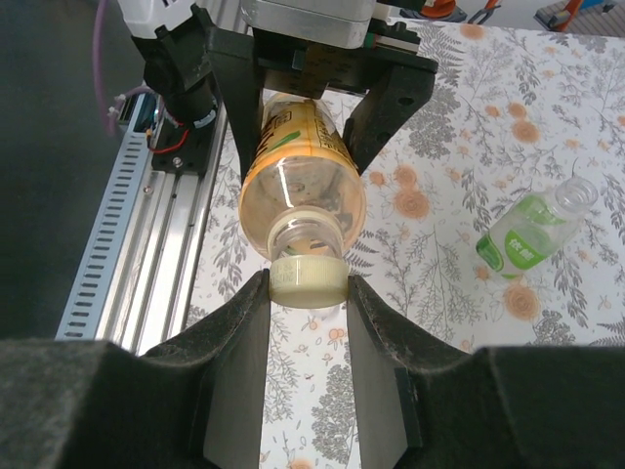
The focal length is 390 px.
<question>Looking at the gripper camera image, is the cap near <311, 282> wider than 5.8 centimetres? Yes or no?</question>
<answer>No</answer>
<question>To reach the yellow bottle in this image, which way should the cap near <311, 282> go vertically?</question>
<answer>Up</answer>
